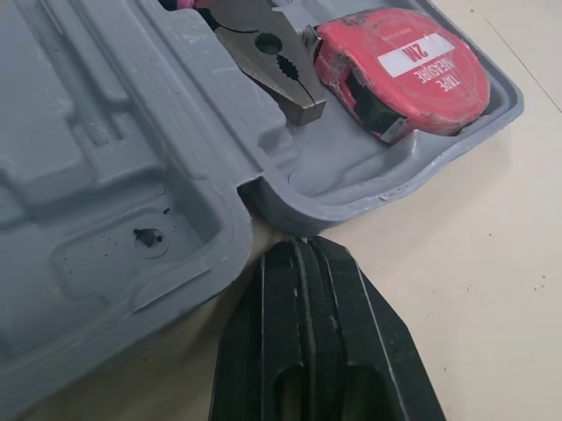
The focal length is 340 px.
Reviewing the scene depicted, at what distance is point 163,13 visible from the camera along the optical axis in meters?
0.10

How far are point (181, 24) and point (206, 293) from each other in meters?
0.08

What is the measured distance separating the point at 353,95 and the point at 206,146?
59 mm

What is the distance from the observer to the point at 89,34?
0.292 feet

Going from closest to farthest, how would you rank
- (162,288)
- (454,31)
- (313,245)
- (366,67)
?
1. (162,288)
2. (313,245)
3. (366,67)
4. (454,31)

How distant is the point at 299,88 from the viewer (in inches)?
4.08

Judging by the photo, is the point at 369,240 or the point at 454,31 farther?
the point at 454,31

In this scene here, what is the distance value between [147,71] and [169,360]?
7.1cm

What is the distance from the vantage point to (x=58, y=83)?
80 mm

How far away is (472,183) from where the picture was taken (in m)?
0.12

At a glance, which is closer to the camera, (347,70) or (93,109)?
(93,109)

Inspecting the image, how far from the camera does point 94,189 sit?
2.92 inches

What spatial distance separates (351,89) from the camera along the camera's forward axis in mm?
114

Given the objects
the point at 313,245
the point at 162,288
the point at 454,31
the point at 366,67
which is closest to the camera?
the point at 162,288

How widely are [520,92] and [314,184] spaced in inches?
3.76

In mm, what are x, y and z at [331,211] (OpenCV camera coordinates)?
(12, 0, 82)

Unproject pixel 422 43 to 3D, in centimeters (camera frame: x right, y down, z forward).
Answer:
(5.0, -6.1, 12.1)

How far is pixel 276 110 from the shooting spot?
0.09 meters

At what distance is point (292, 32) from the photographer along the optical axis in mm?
114

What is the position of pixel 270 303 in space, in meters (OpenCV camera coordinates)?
(-0.002, 0.017, 0.064)

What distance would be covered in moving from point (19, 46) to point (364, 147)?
99 mm

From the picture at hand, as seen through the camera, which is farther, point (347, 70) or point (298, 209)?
point (347, 70)

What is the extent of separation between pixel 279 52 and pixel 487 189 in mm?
88
